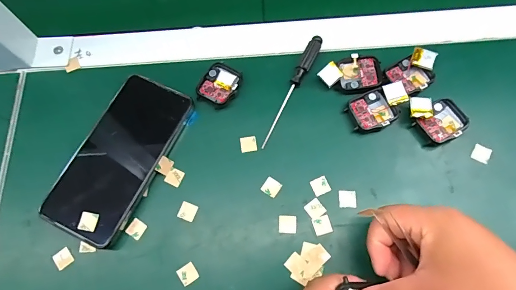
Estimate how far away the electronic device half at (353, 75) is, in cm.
34.3
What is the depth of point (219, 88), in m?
0.345
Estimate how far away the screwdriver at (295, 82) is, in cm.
34.4
